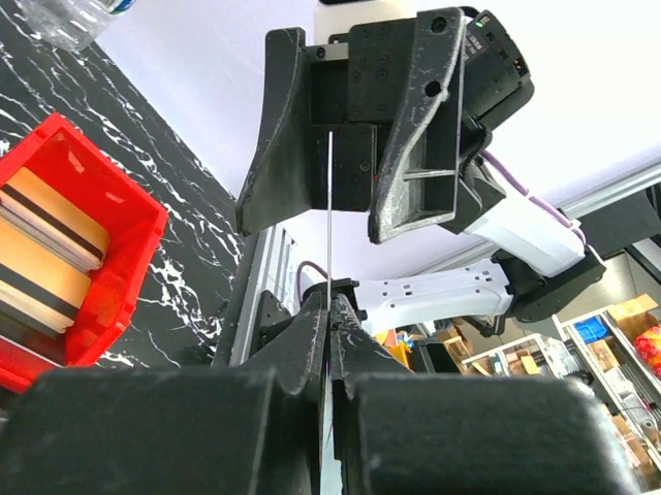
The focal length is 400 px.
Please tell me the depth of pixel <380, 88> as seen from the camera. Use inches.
8.5 inches
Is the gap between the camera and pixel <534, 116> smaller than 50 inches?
yes
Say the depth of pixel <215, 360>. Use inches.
18.3 inches
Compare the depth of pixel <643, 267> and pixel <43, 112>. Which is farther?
pixel <643, 267>
